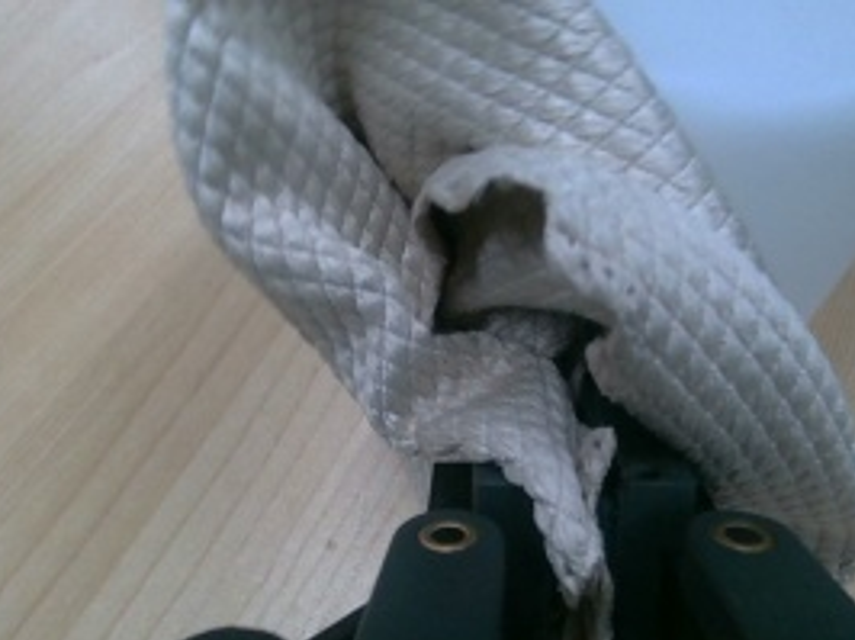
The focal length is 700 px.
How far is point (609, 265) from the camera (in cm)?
7.4
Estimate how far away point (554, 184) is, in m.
0.075
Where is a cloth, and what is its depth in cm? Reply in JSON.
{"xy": [451, 184], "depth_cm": 8.2}
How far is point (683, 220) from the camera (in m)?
0.077
